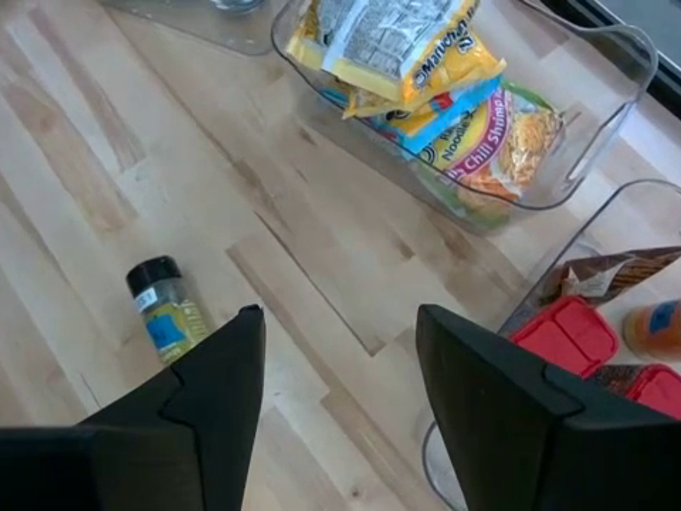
(1) Assuming x increases rightward, does the black lid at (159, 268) have a smaller x-coordinate than the image's centre pixel?
Solution: yes
(2) As a diptych made by cutting this image in two, which panel shows the black lid, left or right?
Solution: left
